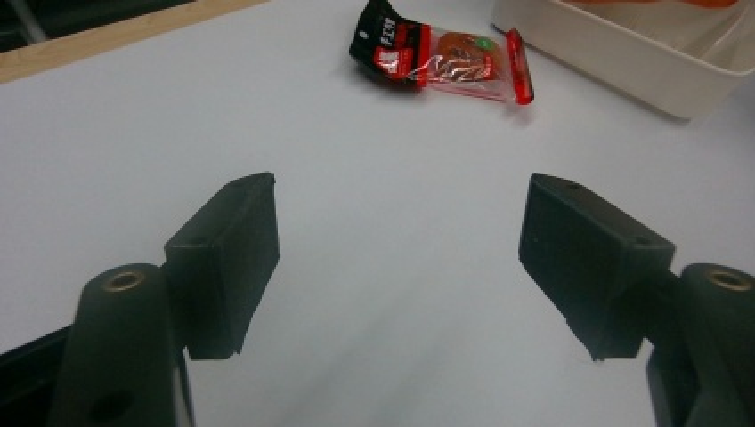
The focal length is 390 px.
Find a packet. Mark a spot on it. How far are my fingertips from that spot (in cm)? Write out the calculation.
Where the fingertips would meet: at (394, 197), depth ≈ 10.8 cm
Packet: at (415, 54), depth ≈ 32.7 cm
Forward = object depth - fingertip depth = 32.7 - 10.8 = 21.9 cm
Right of the fingertips ≈ 2.8 cm
Down from the fingertips ≈ -13.1 cm
Distance = √(forward² + right² + down²) = √(21.9² + 2.8² + (-13.1)²) = 25.7 cm
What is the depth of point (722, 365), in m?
0.052
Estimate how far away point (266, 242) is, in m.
0.096
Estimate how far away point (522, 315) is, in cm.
20.8
